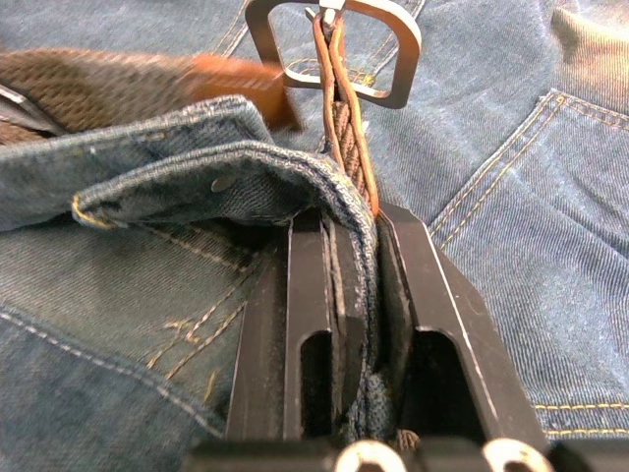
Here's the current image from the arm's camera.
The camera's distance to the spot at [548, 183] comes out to 0.143 m.
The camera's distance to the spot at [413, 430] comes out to 0.063 m.
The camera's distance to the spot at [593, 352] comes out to 0.097 m.
